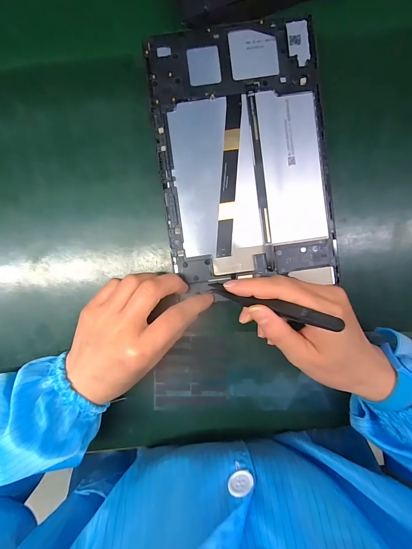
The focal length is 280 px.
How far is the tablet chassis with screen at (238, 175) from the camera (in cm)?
25.6
